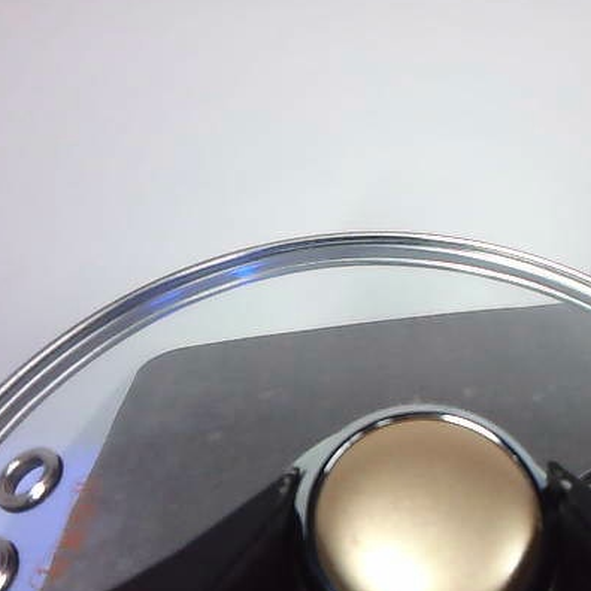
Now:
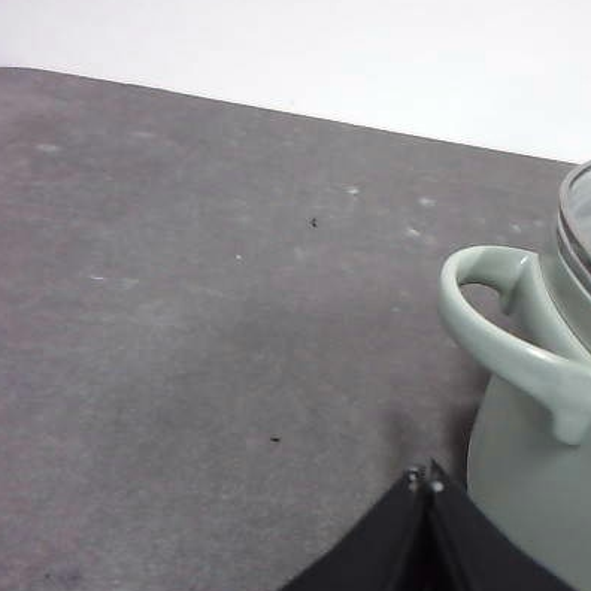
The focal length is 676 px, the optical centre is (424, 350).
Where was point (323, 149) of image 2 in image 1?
[389, 358]
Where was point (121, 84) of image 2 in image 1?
[236, 340]
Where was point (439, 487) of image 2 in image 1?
on the gripper
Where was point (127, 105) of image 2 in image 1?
[248, 364]
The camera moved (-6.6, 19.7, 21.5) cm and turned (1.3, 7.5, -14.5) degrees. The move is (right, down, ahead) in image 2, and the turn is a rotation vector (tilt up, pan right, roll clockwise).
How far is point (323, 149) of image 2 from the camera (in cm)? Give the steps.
In image 1: (389, 358)
Lens distortion: small
With the camera's turn undone = (389, 358) rotated by (-1.3, -7.5, 14.5) degrees = (297, 353)
Shift in y = 353 - 149 = 204 px
Pixels from centre = 353 - 350 = 3 px
Depth = (focal length * move down - pixels from centre * move ahead) / shift = (676 * 19.7 - 3 * 21.5) / 204 = (13317.2 - 64.5) / 204 = 13252.7 / 204 = 65.0 cm
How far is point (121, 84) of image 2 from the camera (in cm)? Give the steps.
In image 1: (236, 340)
Lens distortion: small
With the camera's turn undone = (236, 340) rotated by (-1.3, -7.5, 14.5) degrees = (145, 295)
Shift in y = 295 - 84 = 211 px
Pixels from centre = 295 - 350 = -55 px
Depth = (focal length * move down - pixels from centre * move ahead) / shift = (676 * 19.7 - (-55) * 21.5) / 211 = (13317.2 - (-1182.5)) / 211 = 14499.7 / 211 = 68.7 cm
